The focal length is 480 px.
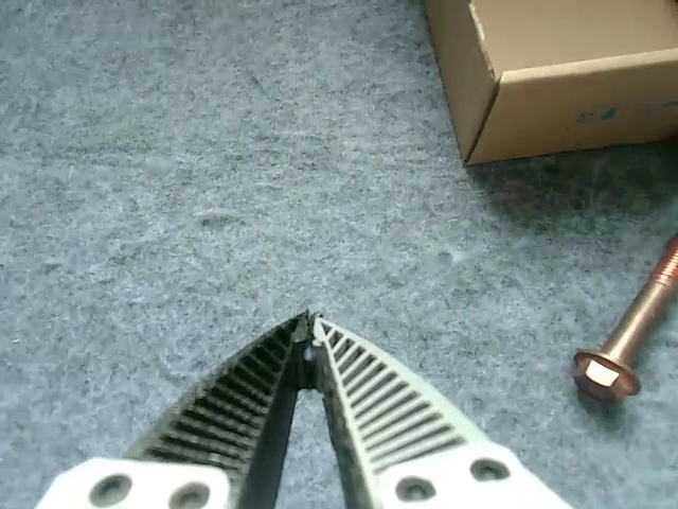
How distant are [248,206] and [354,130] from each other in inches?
2.16

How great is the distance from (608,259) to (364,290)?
9.0 cm

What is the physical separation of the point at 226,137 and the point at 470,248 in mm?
112

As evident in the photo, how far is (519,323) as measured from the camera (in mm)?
170

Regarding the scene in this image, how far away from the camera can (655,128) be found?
181 millimetres

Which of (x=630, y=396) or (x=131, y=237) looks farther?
(x=131, y=237)

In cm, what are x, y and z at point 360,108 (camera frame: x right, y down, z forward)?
(0.9, -6.3, 20.5)

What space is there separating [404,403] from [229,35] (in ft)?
0.638

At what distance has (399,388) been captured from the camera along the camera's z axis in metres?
0.100

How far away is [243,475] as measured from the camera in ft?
0.258

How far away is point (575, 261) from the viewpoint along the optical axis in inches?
6.95

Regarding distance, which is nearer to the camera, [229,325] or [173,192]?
[229,325]

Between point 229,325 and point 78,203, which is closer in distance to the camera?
point 229,325

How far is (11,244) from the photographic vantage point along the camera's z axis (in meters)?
0.195

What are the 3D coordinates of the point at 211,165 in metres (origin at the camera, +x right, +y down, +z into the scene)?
(-0.054, -0.037, 0.201)

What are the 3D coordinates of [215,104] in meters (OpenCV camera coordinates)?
(-0.054, -0.066, 0.211)

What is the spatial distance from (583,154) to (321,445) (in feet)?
0.489

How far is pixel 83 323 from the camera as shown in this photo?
0.181m

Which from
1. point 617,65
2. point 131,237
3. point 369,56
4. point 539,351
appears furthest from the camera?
point 369,56

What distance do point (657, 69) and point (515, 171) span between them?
0.057 meters

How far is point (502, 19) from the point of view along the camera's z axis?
0.702ft

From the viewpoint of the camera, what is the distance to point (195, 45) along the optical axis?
0.732ft

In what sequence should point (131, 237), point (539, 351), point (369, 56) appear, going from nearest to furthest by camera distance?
point (539, 351) → point (131, 237) → point (369, 56)
